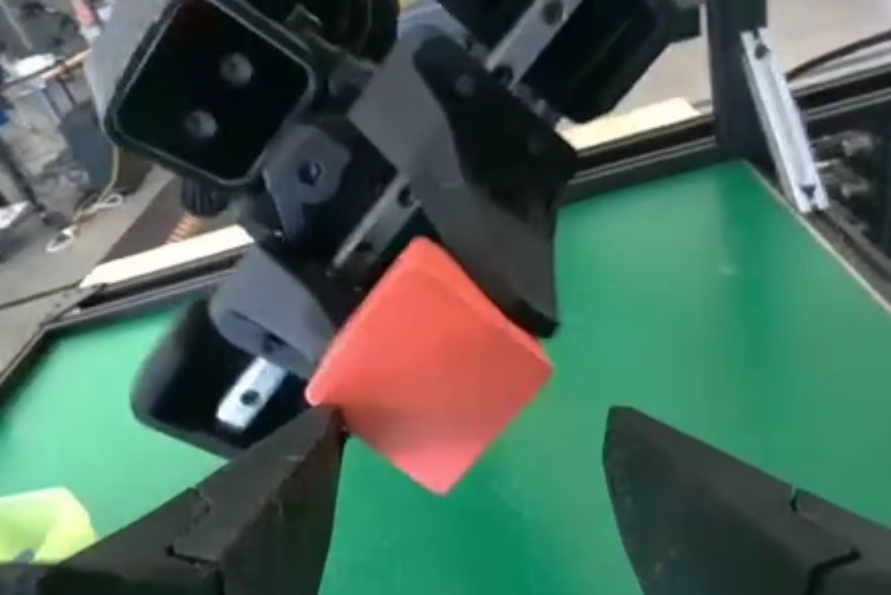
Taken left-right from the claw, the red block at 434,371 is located 7 mm left.
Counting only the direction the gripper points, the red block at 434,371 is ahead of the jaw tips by 7 mm.
